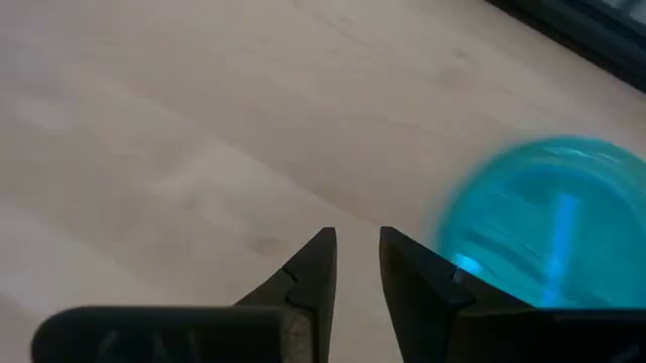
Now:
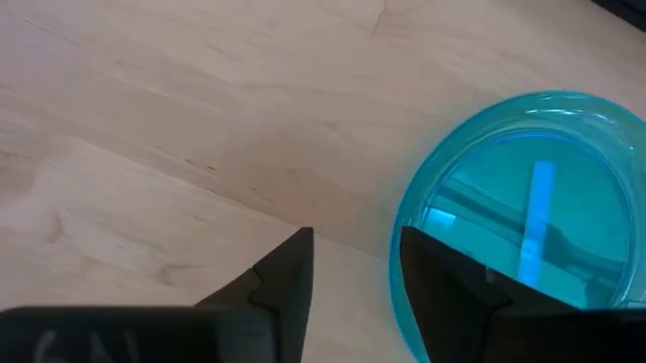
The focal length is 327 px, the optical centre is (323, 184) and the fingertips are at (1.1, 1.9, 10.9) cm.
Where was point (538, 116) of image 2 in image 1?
[558, 156]
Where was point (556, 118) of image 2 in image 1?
[574, 159]
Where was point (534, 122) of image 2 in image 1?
[555, 160]
